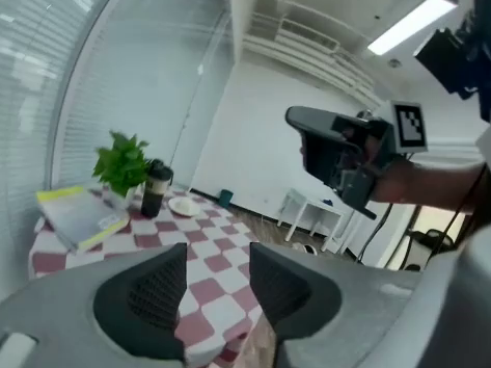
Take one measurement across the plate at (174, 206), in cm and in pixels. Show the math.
Real size ≈ 15.4 cm
Opposite edges: (169, 200), (198, 212)
Apparent size = √((198 − 169)² + (212 − 200)²) = 31 px
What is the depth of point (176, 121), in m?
1.244
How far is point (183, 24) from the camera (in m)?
0.743
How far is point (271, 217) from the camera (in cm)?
275.3
